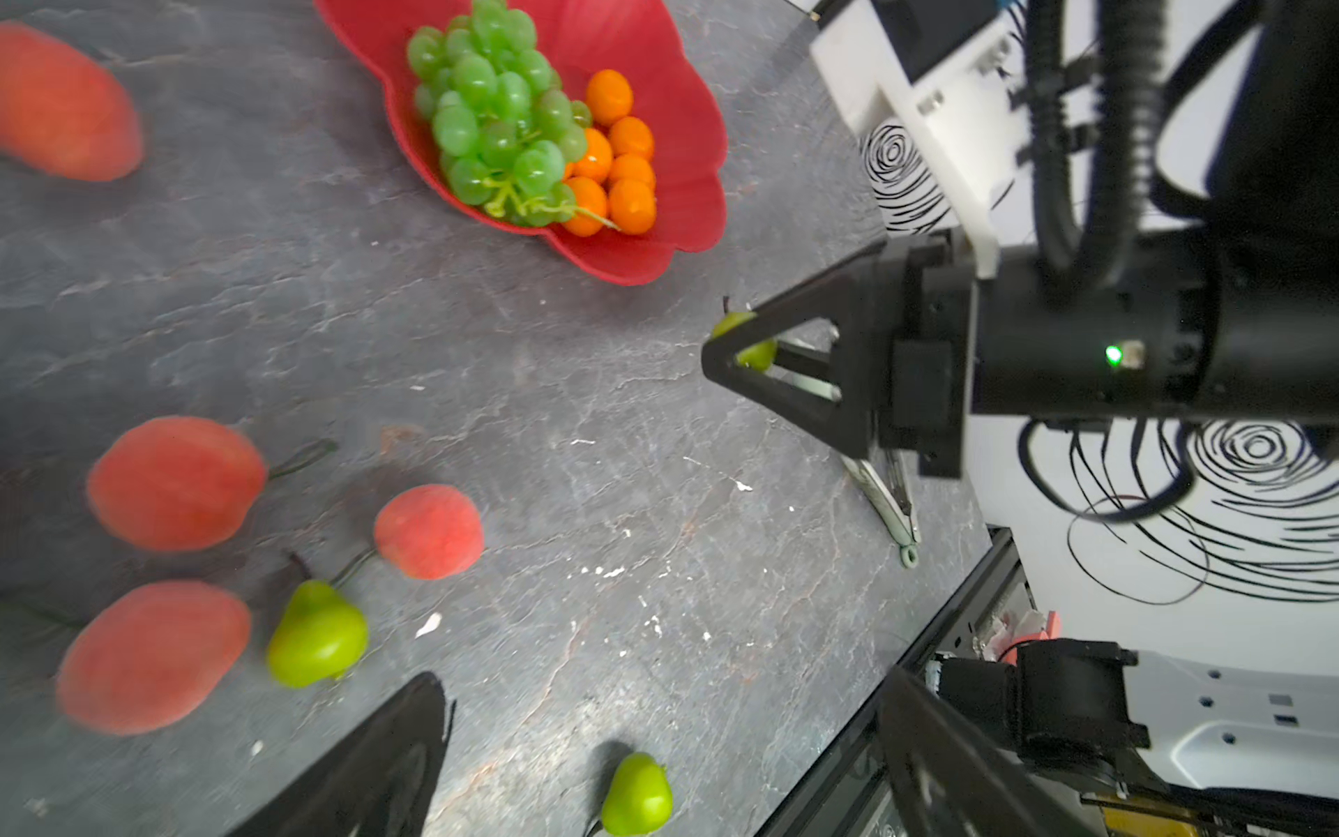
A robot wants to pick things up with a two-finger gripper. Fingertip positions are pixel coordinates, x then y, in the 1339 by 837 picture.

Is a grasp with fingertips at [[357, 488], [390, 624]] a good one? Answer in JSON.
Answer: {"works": false, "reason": "blocked"}

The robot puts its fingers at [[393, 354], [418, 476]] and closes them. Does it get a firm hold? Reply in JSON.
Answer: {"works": false, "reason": "misses"}

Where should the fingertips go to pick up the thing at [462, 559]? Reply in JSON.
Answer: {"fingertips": [[400, 469], [444, 603]]}

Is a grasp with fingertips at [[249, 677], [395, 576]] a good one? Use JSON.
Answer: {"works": false, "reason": "blocked"}

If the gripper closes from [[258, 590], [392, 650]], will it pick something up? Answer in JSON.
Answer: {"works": true}

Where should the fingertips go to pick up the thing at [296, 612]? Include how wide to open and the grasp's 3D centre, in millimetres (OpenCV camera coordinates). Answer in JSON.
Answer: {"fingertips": [[241, 658], [384, 614]], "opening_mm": 45, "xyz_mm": [-136, 77, 183]}

